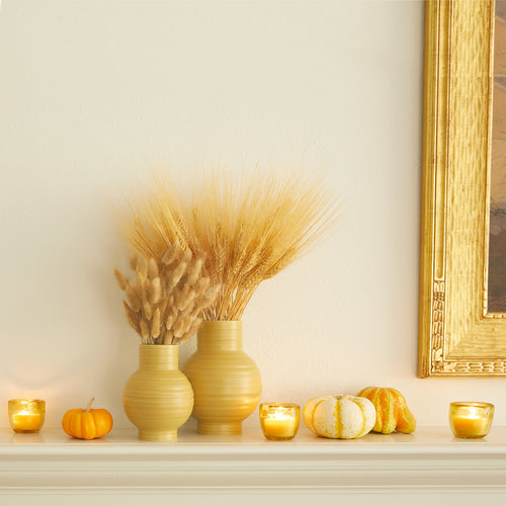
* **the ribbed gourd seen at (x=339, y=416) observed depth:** 160 cm
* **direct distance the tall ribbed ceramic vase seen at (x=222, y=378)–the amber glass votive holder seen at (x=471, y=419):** 44 cm
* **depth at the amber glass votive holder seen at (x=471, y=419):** 163 cm
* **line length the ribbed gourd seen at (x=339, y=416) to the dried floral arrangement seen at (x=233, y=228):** 39 cm
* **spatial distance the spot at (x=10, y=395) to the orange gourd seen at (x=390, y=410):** 69 cm
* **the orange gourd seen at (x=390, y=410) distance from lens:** 166 cm
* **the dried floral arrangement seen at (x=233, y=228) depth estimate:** 168 cm
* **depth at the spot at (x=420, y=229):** 177 cm
